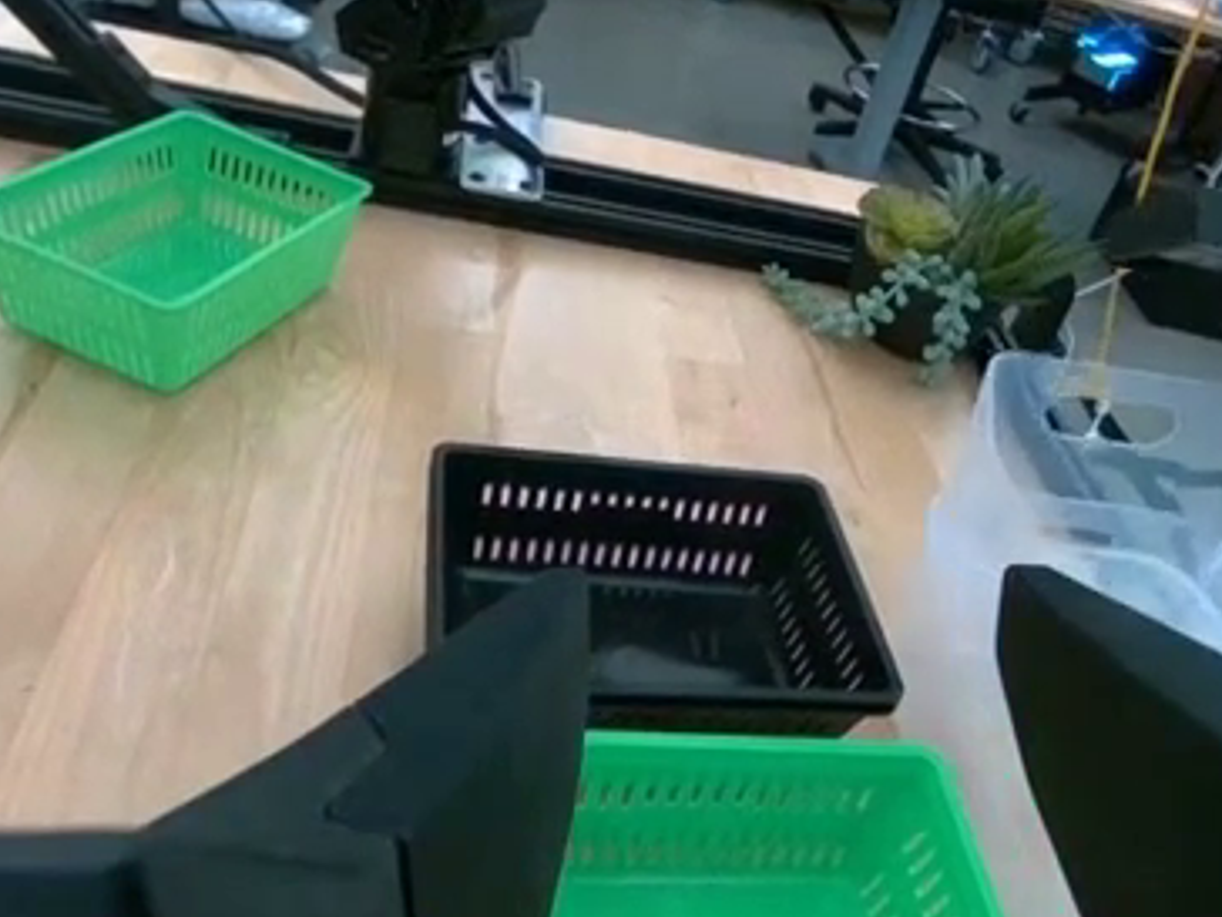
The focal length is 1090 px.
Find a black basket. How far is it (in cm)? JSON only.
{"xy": [736, 636], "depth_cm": 43.3}
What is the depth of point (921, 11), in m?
2.696
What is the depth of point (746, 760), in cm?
32.1
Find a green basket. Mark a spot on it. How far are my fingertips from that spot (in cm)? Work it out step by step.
Where the fingertips would meet: at (792, 607), depth ≈ 10.9 cm
Green basket: at (156, 243), depth ≈ 54.4 cm
Forward = object depth - fingertip depth = 54.4 - 10.9 = 43.5 cm
Right of the fingertips ≈ -27.7 cm
Down from the fingertips ≈ -10.8 cm
Straight-line distance = √(forward² + right² + down²) = √(43.5² + (-27.7)² + (-10.8)²) = 52.7 cm
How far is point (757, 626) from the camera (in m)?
0.440
